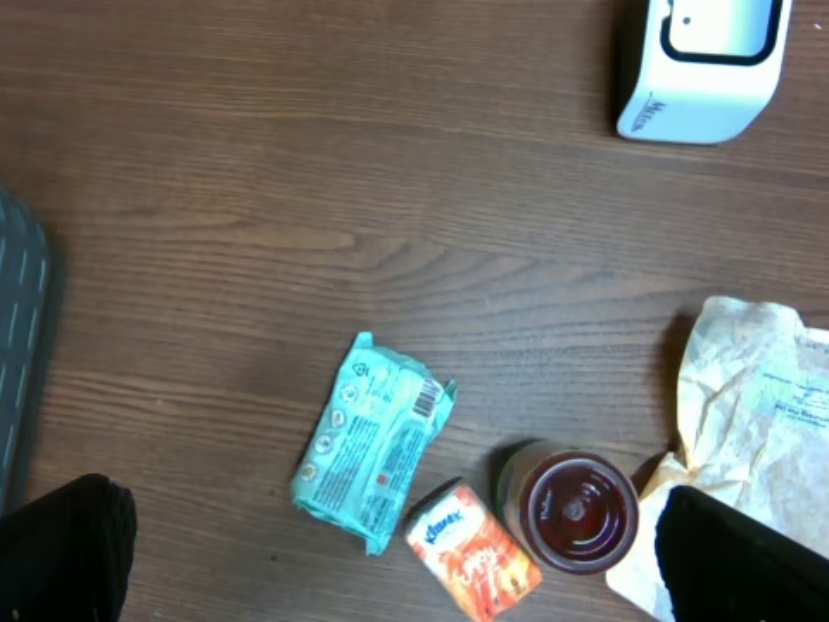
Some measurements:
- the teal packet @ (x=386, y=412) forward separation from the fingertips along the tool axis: 0.229m
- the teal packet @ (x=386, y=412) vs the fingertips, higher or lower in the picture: higher
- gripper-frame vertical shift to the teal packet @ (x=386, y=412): down by 0.146m
